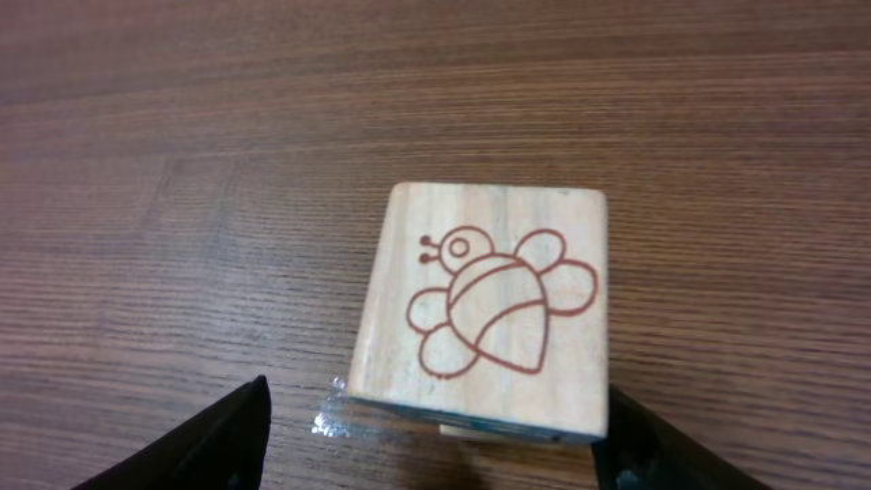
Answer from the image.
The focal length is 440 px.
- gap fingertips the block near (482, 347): 46 millimetres.
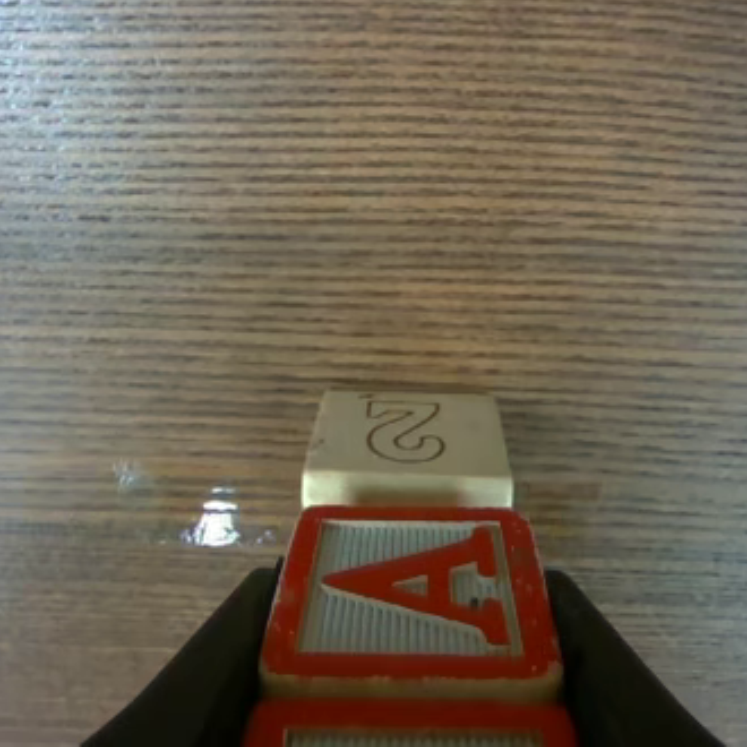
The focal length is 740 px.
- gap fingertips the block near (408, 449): 24 millimetres.
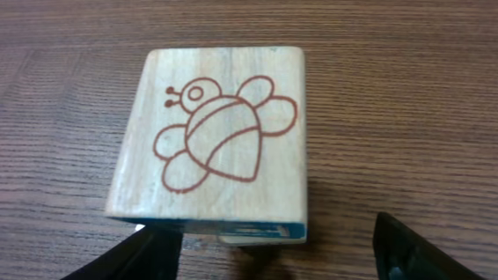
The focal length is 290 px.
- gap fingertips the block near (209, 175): 57 millimetres.
